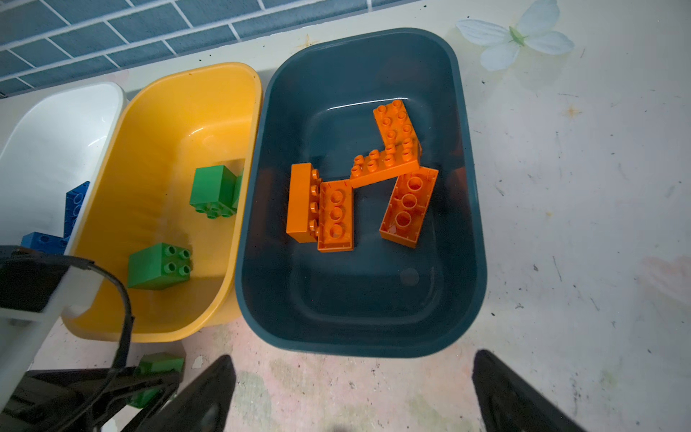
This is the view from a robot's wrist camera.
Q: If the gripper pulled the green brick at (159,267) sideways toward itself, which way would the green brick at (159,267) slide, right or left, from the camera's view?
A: right
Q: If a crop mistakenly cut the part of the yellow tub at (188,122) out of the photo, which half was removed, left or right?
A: left
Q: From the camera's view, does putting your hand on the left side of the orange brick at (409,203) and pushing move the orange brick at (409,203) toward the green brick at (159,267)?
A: no
